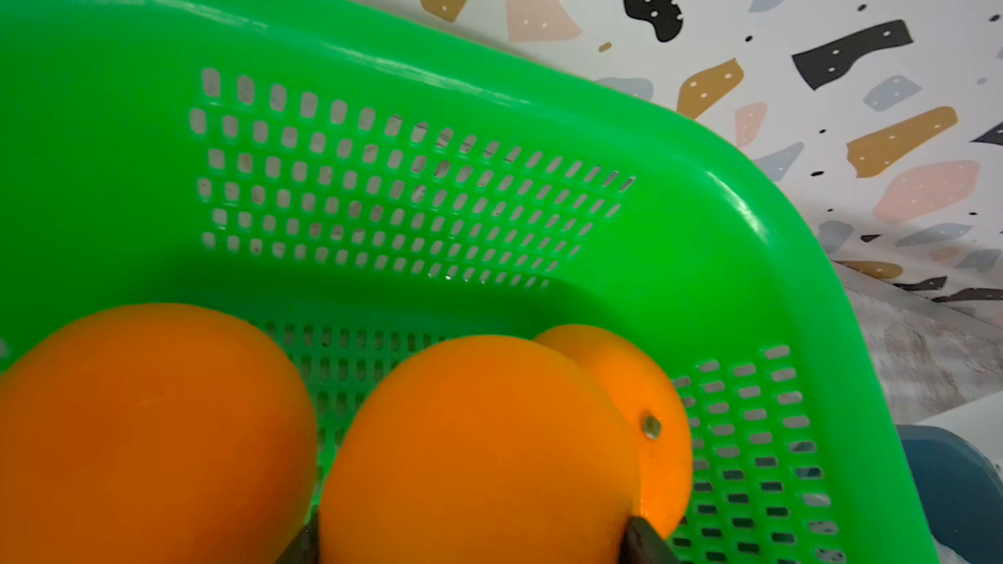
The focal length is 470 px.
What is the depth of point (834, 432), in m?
0.130
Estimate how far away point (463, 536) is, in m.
0.073
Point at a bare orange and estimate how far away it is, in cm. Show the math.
Pixel: (459, 438)
Opposite edges: (320, 508), (635, 508)
Apparent size = 635 - 320 = 315 px
True size ≈ 5.5 cm
Depth = focal length · true size / apparent size = 470 · 5.5 / 315 = 8.2 cm
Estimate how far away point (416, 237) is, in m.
0.163
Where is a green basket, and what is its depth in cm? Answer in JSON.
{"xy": [96, 26], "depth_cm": 9.5}
